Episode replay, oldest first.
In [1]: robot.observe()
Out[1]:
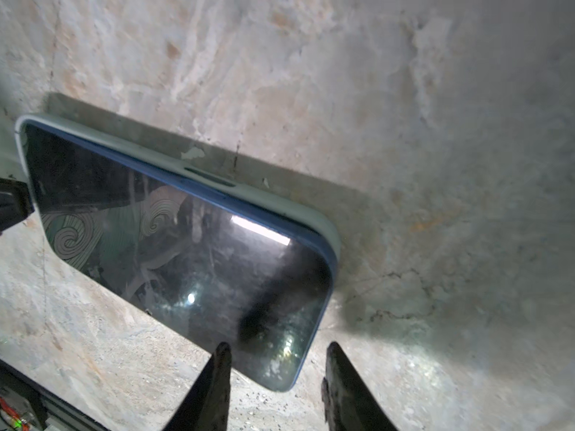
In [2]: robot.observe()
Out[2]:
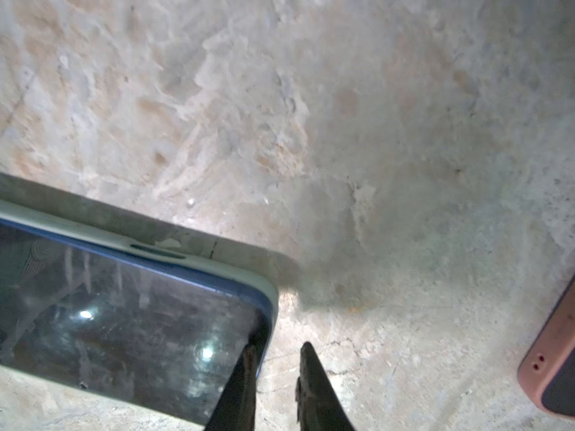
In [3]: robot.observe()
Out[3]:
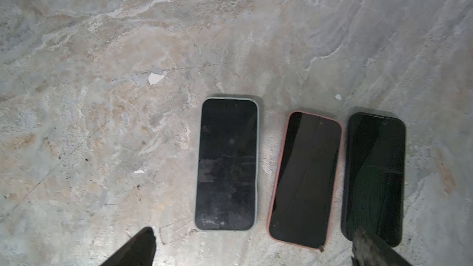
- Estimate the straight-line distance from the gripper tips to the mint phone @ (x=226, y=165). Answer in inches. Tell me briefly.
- Approximately 6.0 inches.
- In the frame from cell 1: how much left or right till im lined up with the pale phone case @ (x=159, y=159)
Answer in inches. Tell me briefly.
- Best guess: 1.7 inches left.
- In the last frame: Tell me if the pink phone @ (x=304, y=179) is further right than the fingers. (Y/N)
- Y.
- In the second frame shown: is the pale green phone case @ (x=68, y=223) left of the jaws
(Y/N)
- Y.
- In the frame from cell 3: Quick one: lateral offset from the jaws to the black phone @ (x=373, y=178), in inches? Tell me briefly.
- Just about 6.0 inches right.
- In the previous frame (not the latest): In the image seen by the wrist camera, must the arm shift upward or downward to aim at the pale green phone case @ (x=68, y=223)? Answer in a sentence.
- Move up in the image.
